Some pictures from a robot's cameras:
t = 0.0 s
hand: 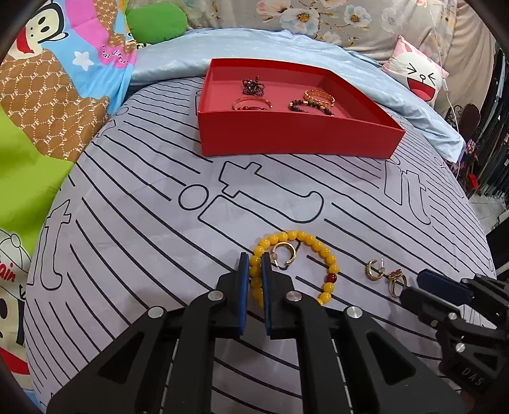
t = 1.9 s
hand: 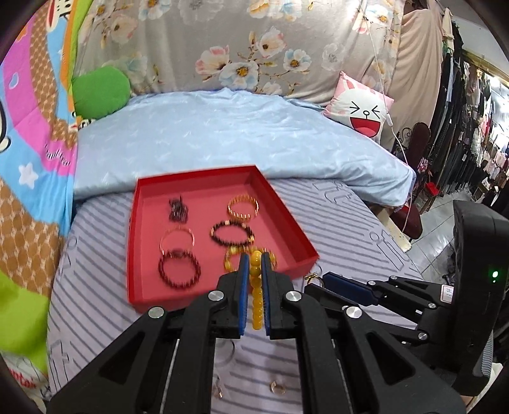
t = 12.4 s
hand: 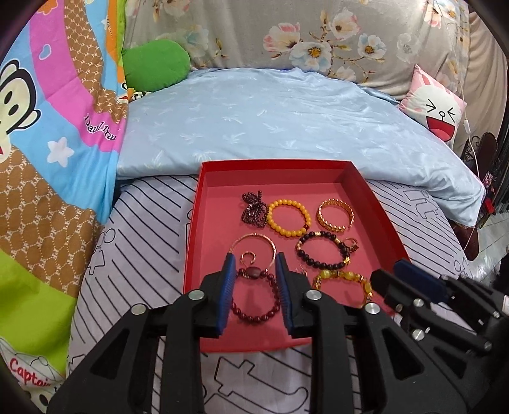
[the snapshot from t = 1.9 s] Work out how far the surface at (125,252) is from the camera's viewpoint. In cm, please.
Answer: Roughly 25.2 cm.
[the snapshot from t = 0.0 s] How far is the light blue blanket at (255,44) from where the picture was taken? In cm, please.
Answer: Roughly 44.8 cm.
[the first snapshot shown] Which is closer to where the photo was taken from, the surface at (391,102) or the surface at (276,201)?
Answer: The surface at (276,201).
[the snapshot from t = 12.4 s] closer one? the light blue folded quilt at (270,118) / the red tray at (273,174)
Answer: The red tray.
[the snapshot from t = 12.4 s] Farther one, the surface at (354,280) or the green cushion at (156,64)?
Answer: The green cushion at (156,64).
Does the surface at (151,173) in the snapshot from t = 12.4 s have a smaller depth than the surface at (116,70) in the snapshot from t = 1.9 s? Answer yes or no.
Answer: Yes.
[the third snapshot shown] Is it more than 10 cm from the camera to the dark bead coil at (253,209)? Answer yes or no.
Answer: Yes.
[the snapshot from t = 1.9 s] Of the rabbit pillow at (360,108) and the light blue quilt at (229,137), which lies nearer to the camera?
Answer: The light blue quilt.
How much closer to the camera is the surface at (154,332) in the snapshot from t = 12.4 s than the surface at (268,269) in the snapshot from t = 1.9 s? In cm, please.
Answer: 3.5 cm.
